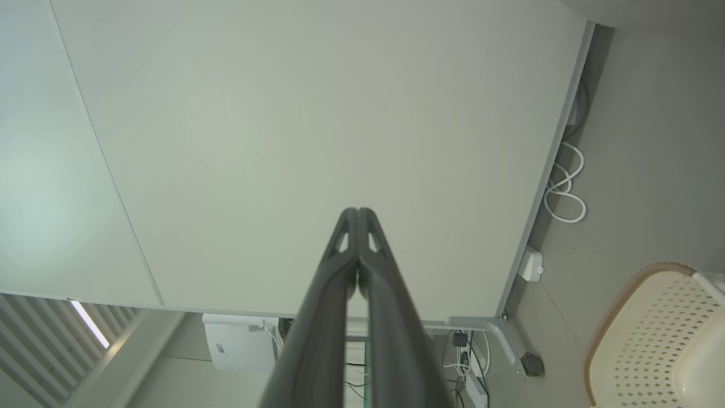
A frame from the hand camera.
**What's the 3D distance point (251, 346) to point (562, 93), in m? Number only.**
1.243

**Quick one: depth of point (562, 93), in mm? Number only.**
606

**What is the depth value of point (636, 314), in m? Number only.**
0.382

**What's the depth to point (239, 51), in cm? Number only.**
58.6

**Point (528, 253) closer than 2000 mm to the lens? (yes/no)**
Yes.

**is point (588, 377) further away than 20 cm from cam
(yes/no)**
Yes.

